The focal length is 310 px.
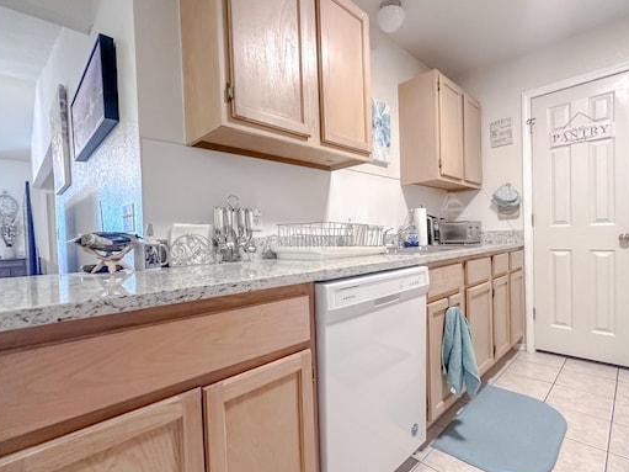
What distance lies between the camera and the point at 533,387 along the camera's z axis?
6.02 feet

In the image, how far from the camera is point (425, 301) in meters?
1.31

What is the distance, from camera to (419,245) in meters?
2.20

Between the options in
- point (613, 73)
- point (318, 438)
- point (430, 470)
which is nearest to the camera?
point (318, 438)

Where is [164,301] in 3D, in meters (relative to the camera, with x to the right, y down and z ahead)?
(-0.30, 0.13, 0.66)

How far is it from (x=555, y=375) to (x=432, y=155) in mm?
1727

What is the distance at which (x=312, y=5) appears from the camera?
4.71ft

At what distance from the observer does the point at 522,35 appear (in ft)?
7.23

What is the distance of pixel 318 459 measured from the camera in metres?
0.93

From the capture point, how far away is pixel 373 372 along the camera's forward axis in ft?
3.45

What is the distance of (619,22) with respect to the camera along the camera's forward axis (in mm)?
2024

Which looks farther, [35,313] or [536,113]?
[536,113]

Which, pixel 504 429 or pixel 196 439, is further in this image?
pixel 504 429

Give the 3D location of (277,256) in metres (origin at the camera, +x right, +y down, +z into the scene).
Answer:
(-0.17, 0.10, 1.50)

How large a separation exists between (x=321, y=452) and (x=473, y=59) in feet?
9.75

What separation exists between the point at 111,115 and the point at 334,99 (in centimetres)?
94

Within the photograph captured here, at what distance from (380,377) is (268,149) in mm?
1079

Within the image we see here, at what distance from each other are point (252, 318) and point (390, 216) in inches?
66.6

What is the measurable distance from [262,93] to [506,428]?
1.90m

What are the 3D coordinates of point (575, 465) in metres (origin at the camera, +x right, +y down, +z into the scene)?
(1.09, 0.96, 1.19)

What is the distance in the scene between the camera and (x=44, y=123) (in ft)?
10.0

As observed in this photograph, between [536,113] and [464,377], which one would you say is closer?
[464,377]

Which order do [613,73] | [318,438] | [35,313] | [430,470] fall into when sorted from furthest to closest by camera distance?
[613,73], [430,470], [318,438], [35,313]
